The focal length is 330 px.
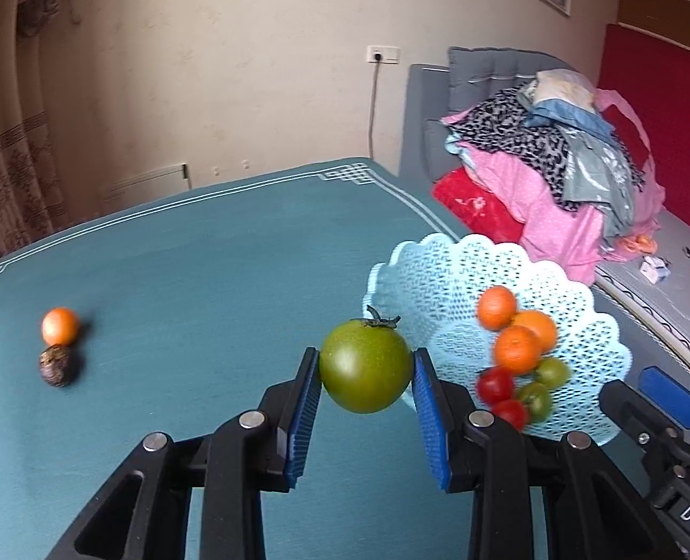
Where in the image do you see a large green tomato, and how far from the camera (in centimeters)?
[365, 365], 10.6 centimeters

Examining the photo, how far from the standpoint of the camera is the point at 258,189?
45.9 centimetres

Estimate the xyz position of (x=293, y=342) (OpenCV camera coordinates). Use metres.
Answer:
(-0.042, 0.050, 0.257)

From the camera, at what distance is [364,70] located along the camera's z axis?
1333mm

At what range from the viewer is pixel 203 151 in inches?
48.59

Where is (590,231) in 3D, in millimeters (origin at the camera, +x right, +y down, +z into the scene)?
(846, -169, 895)

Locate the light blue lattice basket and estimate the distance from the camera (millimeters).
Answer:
(421, 268), 274 millimeters

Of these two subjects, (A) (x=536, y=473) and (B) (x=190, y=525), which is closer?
(A) (x=536, y=473)

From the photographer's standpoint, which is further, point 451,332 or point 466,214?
point 466,214

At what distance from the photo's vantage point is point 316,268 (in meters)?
0.327

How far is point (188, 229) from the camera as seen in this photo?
14.82 inches

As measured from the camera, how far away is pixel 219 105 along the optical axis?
114.6 cm

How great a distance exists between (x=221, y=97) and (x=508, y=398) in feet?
4.587

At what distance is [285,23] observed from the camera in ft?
3.419

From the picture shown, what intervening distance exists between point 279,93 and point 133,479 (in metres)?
1.475

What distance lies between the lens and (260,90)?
119.0 centimetres

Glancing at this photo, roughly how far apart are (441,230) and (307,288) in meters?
0.182

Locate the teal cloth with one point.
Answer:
(197,257)

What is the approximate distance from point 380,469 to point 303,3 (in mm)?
1539

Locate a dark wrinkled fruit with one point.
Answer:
[60, 365]
